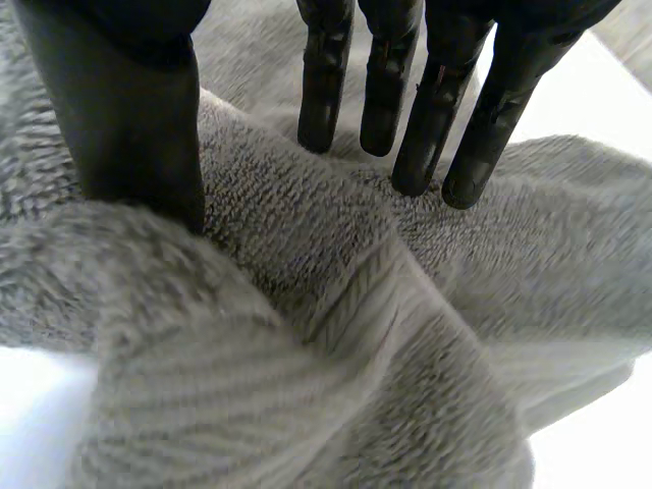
In camera coordinates, the spot at pixel x=581, y=58 has a depth of 18 in.
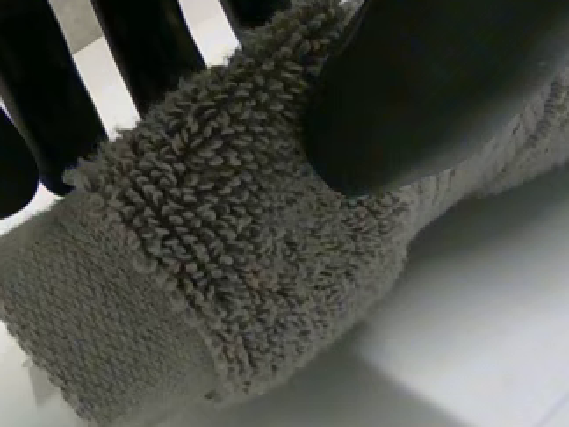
In camera coordinates, the spot at pixel x=494, y=320 has a depth of 7 in.
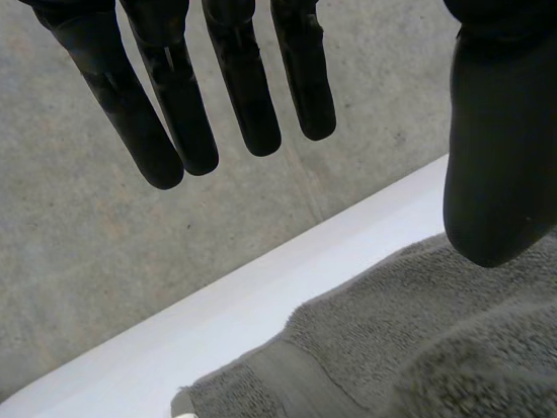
In camera coordinates, the spot at pixel x=185, y=235 has a depth of 25 in.
